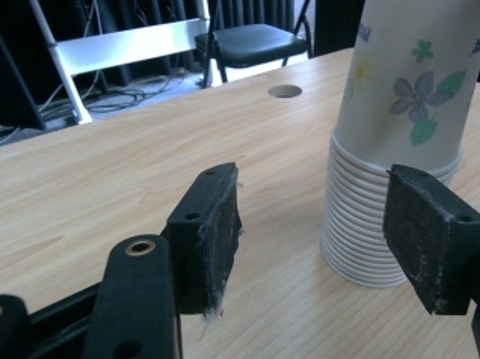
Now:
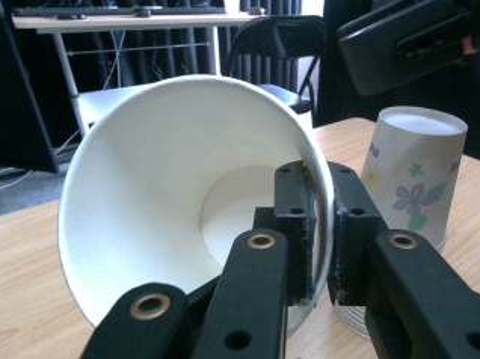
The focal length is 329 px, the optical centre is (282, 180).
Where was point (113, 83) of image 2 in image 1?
[94, 30]
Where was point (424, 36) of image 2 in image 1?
out of view
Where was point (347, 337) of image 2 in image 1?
[336, 283]
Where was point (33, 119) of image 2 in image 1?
[9, 71]
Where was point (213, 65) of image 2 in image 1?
[201, 6]
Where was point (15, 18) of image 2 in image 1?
out of view
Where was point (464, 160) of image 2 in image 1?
[476, 87]
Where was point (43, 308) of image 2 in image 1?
out of view
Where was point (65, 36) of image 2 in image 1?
out of view
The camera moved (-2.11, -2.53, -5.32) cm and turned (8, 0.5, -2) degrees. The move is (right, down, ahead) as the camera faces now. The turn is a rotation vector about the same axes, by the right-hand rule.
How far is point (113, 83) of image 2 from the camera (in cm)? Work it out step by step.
In image 1: (94, 30)
Lens distortion: small
Without the rotation = (94, 30) rotated by (-8, -0.5, 2) degrees = (104, 76)
Parallax in x = 104 - 113 = -9 px, too small to triangulate
Depth by eye: about 186.5 cm
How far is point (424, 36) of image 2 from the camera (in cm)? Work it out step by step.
In image 1: out of view, so can't triangulate
Depth by eye: about 11.6 cm
